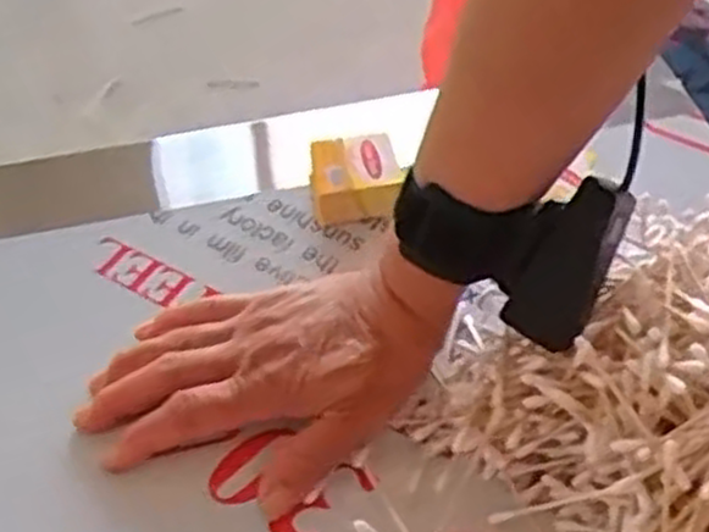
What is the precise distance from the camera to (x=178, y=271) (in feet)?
1.566

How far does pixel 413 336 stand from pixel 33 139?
95.8 centimetres

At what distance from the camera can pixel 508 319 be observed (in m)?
0.394

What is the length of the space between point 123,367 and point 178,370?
30mm

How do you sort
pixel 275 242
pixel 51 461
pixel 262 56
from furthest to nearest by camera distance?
pixel 262 56, pixel 51 461, pixel 275 242

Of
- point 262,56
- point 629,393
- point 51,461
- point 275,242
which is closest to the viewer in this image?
point 629,393

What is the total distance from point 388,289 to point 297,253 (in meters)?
0.092

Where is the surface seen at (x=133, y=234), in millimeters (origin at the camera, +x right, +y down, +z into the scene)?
(-117, -17, 492)

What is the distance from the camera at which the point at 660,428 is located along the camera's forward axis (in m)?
0.367

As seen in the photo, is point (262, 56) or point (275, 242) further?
point (262, 56)

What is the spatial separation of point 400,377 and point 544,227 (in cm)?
8.8

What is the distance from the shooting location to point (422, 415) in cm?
42.4

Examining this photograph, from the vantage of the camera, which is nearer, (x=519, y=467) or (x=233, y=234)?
(x=519, y=467)

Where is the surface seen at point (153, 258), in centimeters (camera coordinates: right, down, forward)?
(-10.5, -0.4, 48.3)

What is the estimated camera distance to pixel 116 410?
1.367 feet

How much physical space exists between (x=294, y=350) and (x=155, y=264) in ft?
0.370

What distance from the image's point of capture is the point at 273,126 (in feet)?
1.793

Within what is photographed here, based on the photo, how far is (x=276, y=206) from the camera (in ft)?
1.662

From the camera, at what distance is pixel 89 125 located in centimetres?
127.6

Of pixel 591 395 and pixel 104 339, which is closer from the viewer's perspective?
pixel 591 395

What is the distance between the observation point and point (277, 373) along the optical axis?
404 millimetres

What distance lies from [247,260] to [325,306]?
80mm

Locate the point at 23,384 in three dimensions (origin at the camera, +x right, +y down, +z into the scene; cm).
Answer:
(-19.2, 6.9, 53.5)
